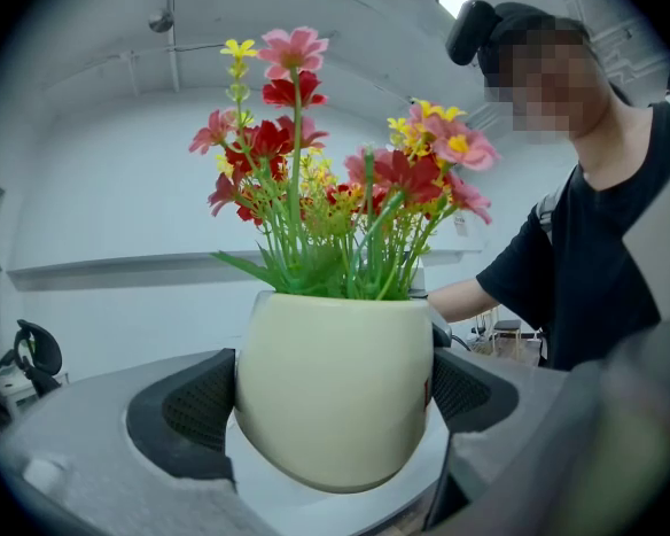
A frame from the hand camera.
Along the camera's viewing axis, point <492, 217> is 7.0 feet out.
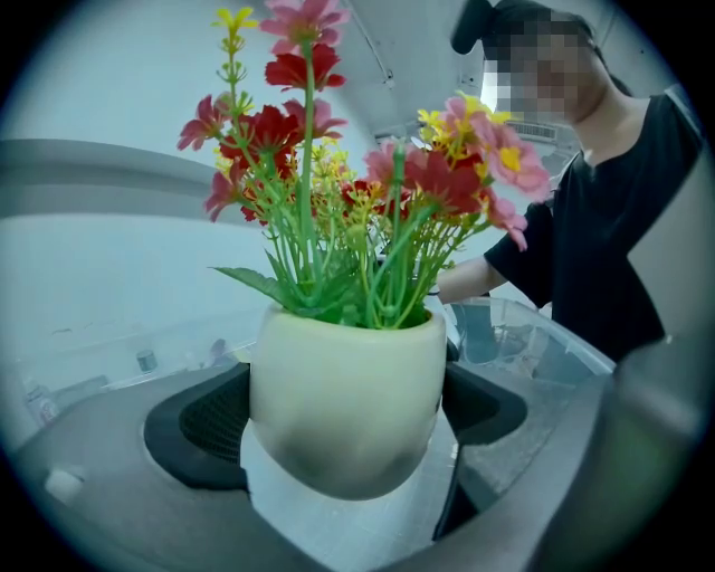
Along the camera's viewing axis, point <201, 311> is 1.8 feet out.
